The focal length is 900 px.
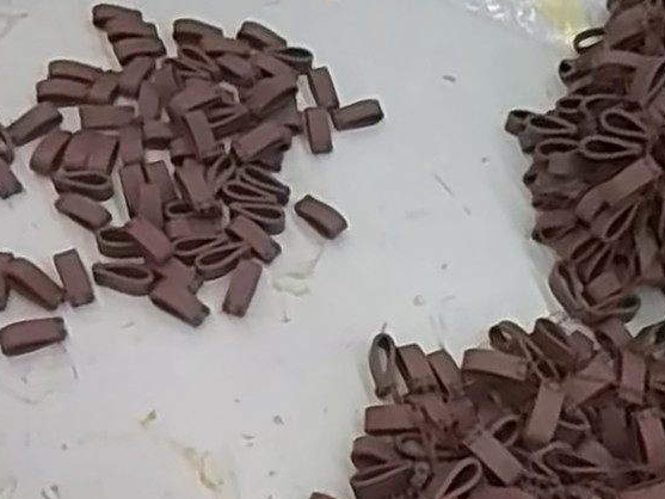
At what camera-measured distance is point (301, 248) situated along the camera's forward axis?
376 millimetres

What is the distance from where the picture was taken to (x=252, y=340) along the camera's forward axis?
0.351 m

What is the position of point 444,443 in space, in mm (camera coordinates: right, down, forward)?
(40, 70, 322)

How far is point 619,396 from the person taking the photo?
1.066 ft

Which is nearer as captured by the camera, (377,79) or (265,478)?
(265,478)

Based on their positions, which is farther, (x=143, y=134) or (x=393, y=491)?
(x=143, y=134)

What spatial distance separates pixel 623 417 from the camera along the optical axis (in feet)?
1.079

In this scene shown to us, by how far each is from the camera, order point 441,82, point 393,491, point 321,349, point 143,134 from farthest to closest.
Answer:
point 441,82 → point 143,134 → point 321,349 → point 393,491

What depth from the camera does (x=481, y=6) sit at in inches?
18.34

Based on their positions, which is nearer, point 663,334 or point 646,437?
point 646,437

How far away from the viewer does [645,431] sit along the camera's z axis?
321 mm

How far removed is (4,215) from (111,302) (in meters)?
0.062

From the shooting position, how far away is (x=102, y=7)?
0.429 metres

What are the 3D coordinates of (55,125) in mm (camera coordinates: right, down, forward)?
(-121, -54, 394)

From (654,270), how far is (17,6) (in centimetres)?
31.9

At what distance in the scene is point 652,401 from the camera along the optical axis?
32.4 cm

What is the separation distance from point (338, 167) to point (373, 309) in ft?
0.253

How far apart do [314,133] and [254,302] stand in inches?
3.62

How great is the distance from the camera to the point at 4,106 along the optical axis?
1.301 feet

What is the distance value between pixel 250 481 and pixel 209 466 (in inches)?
0.62

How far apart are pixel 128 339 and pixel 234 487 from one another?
0.072 m

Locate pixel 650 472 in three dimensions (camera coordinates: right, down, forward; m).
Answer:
(0.113, 0.079, 0.317)

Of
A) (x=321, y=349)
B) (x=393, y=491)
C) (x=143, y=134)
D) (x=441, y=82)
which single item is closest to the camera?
(x=393, y=491)
